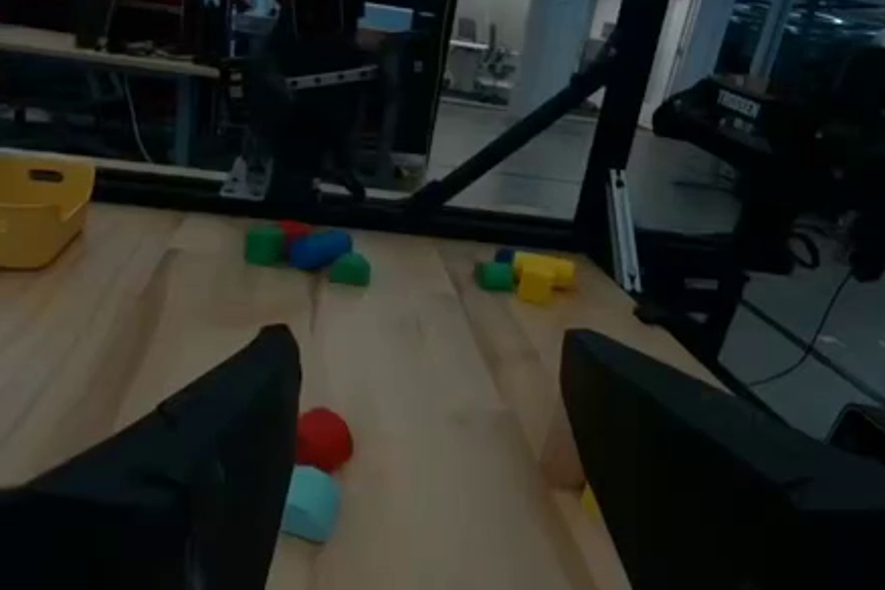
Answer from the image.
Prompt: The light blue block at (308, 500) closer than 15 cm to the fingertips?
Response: No.

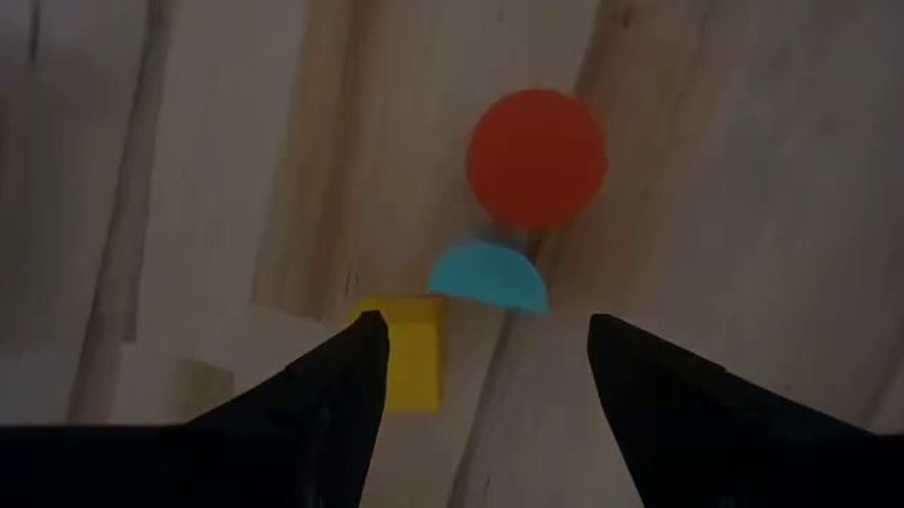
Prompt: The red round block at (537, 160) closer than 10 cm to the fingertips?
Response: Yes.

